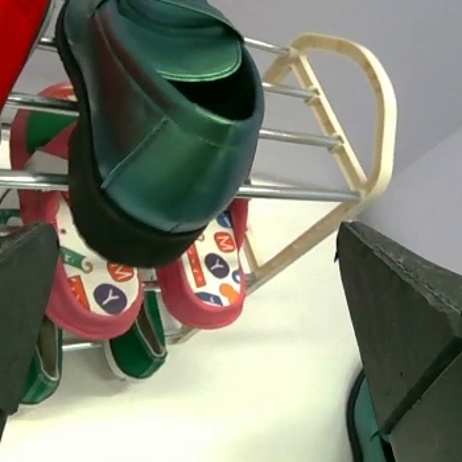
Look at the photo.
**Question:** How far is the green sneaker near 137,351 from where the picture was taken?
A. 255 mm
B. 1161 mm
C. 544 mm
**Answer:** C. 544 mm

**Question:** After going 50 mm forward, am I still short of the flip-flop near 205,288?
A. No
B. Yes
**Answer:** B. Yes

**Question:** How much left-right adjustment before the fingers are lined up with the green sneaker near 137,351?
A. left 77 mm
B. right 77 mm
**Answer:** A. left 77 mm

